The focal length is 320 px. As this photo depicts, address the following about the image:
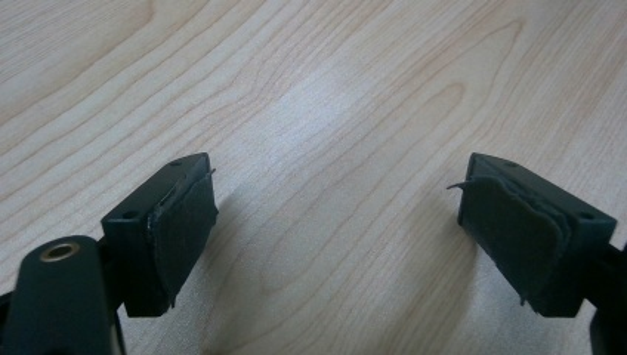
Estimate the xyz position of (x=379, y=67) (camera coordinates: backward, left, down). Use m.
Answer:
(-0.130, -0.027, -0.045)

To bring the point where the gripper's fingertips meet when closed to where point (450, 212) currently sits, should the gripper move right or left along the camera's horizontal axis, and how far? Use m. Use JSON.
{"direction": "right", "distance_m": 0.034}

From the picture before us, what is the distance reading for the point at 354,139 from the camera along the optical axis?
4.52 inches

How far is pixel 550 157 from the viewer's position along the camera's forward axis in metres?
0.112

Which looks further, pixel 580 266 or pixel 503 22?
pixel 503 22

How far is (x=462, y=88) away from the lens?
126mm

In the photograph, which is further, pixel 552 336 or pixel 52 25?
pixel 52 25

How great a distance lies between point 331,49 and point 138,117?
81mm

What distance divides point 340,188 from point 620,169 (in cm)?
9.8

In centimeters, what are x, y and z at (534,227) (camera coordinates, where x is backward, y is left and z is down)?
(-6.6, -4.6, 1.0)

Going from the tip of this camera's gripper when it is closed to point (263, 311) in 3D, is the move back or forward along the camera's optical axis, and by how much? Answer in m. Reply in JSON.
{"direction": "back", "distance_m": 0.022}

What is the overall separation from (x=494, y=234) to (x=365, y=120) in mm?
59

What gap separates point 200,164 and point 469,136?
0.093 metres

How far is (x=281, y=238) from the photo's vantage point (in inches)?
3.90

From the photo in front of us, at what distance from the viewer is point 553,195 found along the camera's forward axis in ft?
0.219

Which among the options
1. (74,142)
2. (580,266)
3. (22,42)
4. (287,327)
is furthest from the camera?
(22,42)

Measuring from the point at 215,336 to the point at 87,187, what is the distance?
0.213 ft

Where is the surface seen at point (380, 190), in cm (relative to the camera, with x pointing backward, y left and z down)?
(-10.6, -2.3, 0.4)

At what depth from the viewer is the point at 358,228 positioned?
0.100 meters

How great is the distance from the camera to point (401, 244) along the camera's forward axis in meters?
0.099

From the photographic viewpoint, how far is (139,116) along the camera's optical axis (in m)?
0.118

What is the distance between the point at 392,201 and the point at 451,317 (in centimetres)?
3.7

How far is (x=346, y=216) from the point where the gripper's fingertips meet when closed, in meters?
0.012

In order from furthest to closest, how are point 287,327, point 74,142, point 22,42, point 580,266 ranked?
point 22,42
point 74,142
point 287,327
point 580,266

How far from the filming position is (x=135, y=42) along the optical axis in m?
0.134

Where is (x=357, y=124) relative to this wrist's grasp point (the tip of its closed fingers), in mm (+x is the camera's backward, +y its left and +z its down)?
(-5, -6, -26)

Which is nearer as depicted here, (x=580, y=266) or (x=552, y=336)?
(x=580, y=266)
